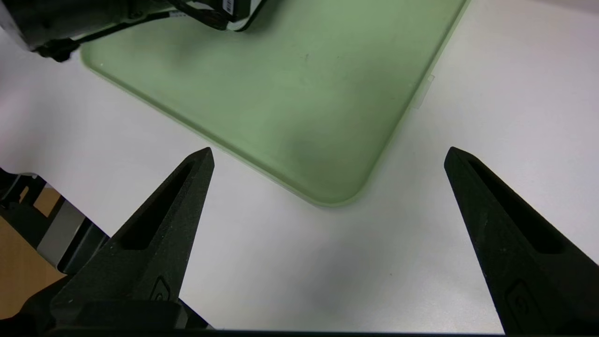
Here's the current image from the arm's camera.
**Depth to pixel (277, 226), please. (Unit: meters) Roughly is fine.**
0.27 meters

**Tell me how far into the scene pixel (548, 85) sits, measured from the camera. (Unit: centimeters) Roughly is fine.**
23 centimeters

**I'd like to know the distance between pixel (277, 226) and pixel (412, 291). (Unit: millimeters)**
121 millimeters

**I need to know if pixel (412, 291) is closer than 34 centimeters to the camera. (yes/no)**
yes

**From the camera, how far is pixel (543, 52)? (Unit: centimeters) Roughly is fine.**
23 centimeters

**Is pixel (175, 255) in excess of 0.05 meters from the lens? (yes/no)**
yes

